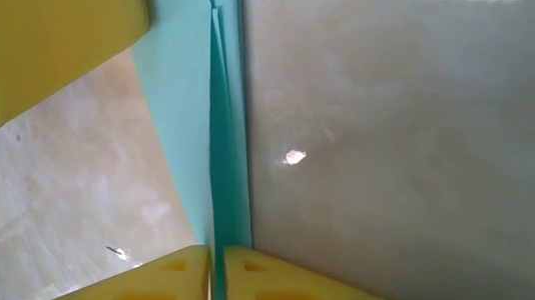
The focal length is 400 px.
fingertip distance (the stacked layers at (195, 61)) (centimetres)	4.8
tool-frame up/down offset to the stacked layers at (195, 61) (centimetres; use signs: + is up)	4.7
